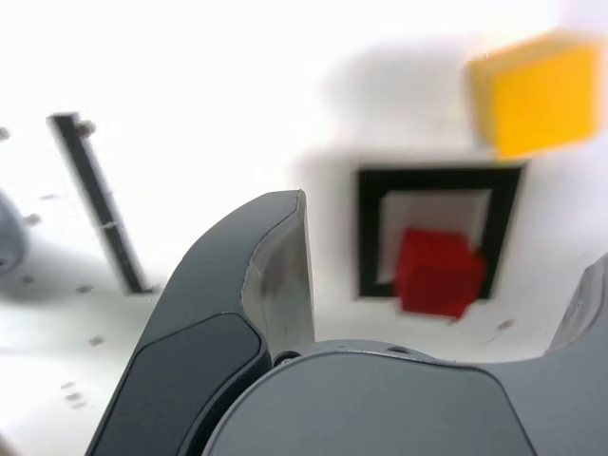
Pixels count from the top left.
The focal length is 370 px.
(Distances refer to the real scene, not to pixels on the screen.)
how far apart pixel 199,207 and pixel 483,17
19.6 centimetres.
how far apart pixel 510,280 and pixel 528,93
14.6 centimetres.
how far apart pixel 161,156 and pixel 27,124
9.0 centimetres.
depth from camera for pixel 510,280
25.3 centimetres.
What distance separates pixel 528,93 from the camera?
15.2 centimetres.
Taking 18 centimetres as the threshold, is pixel 27,124 beyond it from the camera? Answer yes or no.
Yes.
